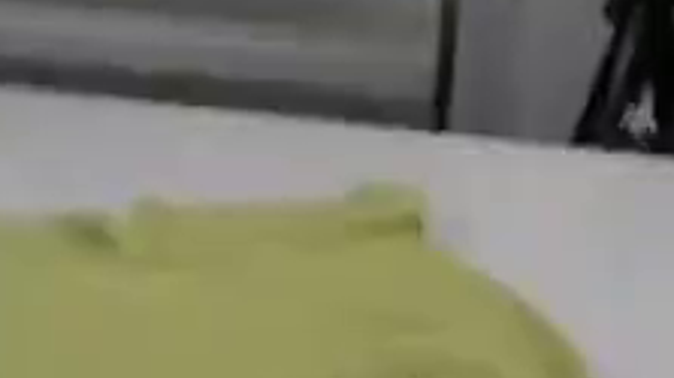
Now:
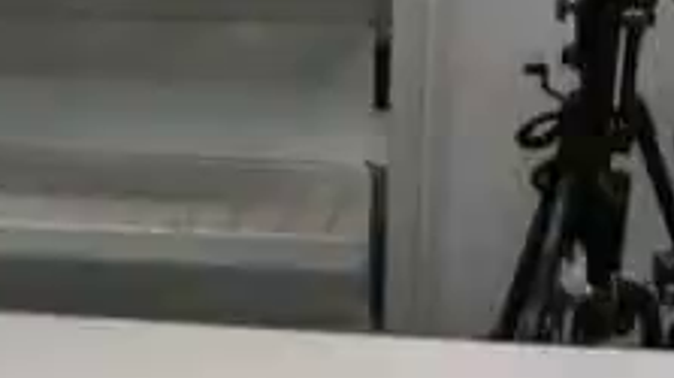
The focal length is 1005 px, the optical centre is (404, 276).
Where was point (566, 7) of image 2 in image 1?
out of view
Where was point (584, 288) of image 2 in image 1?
[649, 126]
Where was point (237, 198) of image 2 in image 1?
[306, 21]
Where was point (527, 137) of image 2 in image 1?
out of view
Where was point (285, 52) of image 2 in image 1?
out of view
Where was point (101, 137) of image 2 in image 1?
out of view
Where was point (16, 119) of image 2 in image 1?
out of view
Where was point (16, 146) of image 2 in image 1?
out of view
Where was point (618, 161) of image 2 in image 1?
out of view
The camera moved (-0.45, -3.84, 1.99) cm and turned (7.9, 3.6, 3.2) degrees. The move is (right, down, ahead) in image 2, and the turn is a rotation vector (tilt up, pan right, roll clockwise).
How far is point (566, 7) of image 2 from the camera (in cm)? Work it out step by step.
Match in image 1: out of view, so can't triangulate
Estimated depth ≈ 122.0 cm
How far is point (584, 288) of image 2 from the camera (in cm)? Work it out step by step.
Match in image 1: (649, 126)
Lens distortion: small
With the camera's turn undone = (649, 126) rotated by (-7.9, -3.6, -3.2) degrees = (576, 255)
Shift in y = 255 - 288 = -33 px
Pixels from centre = 255 - 276 = -21 px
Depth = (focal length × move down - pixels from centre × move ahead) / shift = (1005 × (-3.84) - (-21) × 1.99) / (-33) = (-3859.2 - (-41.79)) / (-33) = -3817.41 / (-33) = 115.7 cm
